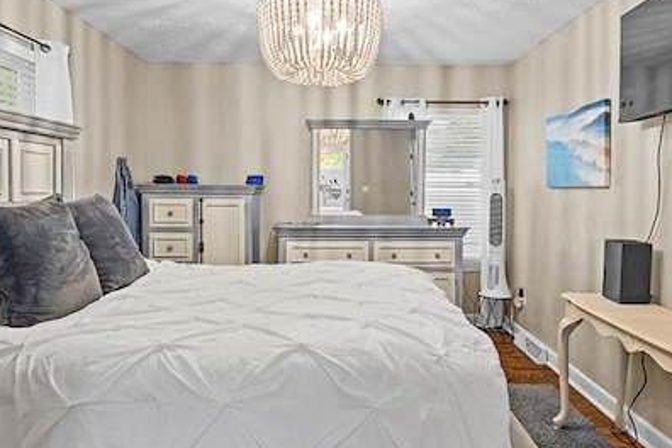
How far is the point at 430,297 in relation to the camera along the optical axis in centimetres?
236

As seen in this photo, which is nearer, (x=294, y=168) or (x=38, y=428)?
(x=38, y=428)

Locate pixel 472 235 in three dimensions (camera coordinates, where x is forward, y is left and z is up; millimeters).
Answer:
(5602, -1216, -101)

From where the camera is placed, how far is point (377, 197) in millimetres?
5270

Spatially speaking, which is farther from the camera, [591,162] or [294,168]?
[294,168]

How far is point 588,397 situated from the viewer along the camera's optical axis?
12.2ft

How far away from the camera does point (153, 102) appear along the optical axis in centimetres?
542

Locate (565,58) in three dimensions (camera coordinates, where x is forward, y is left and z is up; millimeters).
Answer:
(4239, -1535, 1102)

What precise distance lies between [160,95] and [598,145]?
355 centimetres

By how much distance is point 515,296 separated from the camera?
17.5 ft

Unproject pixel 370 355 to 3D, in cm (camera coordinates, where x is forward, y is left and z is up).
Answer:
(154, -9, -32)

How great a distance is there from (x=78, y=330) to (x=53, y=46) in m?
2.47

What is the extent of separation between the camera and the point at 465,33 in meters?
4.44

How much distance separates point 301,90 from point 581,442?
3.56 meters

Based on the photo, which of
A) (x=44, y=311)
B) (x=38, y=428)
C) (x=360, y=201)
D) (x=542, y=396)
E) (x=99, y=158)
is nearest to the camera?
(x=38, y=428)

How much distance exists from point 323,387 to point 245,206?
3.49 meters

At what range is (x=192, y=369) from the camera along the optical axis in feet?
4.87

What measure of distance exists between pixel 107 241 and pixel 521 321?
3.64 m

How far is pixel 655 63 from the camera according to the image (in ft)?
9.25

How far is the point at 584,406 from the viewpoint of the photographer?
3.58 metres

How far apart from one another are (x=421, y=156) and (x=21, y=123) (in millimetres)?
3272

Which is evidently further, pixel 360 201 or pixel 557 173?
pixel 360 201

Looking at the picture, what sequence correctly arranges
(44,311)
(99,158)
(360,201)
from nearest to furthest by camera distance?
(44,311) < (99,158) < (360,201)
